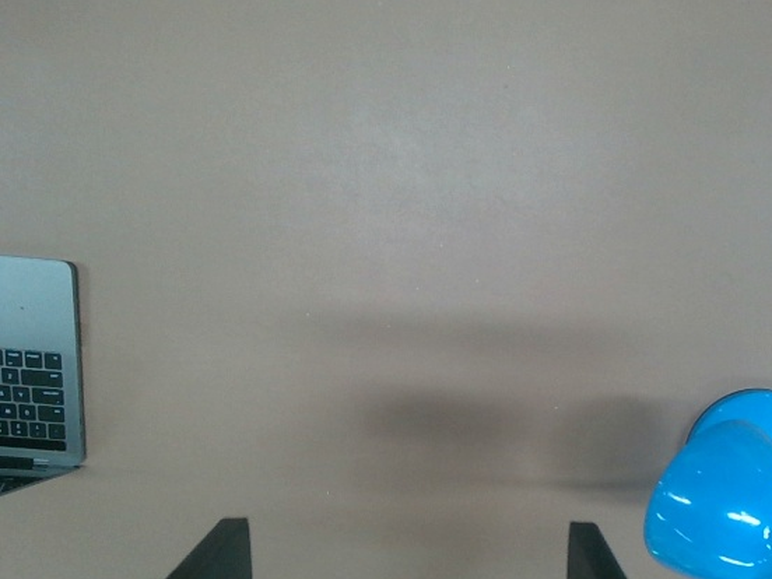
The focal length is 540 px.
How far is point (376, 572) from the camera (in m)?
0.59
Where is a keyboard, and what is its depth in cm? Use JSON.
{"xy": [32, 397], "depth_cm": 54.1}
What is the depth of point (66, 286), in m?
0.52
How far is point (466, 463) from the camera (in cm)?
56.7
